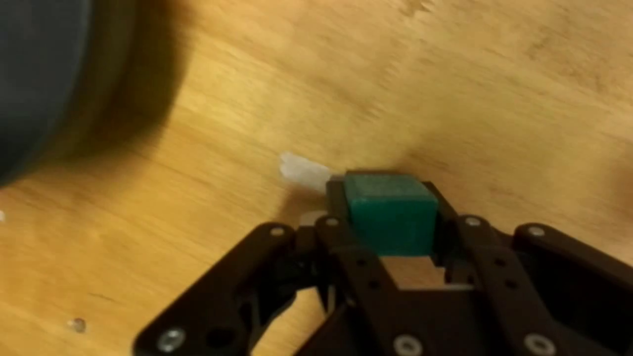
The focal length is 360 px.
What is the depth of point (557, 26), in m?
0.15
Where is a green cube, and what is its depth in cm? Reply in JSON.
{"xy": [393, 224], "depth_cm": 13.9}
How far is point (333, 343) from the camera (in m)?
0.08
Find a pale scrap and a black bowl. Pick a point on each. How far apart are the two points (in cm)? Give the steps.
Pale scrap: pixel (302, 170), depth ≈ 17.8 cm
Black bowl: pixel (37, 84), depth ≈ 18.1 cm
Gap across the image ≈ 13.9 cm
Depth gap = 18.1 - 17.8 = 0.3 cm
Total distance = √(gap across the image² + depth gap²) = √(13.9² + 0.3²) = 13.9 cm
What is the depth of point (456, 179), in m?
0.17
